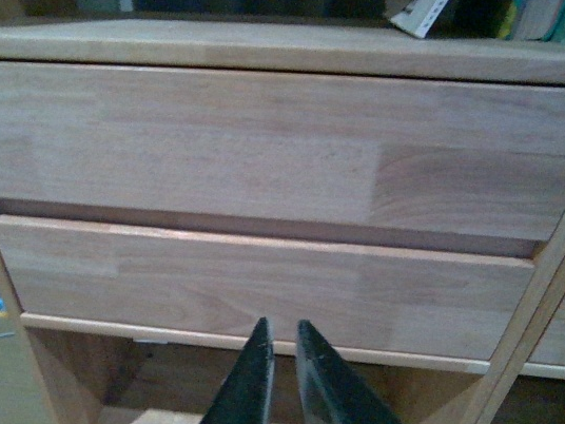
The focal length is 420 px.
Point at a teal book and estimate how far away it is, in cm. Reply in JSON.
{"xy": [539, 7], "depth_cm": 37.1}
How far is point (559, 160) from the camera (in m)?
0.338
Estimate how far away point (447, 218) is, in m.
0.378
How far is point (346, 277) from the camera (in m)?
0.425
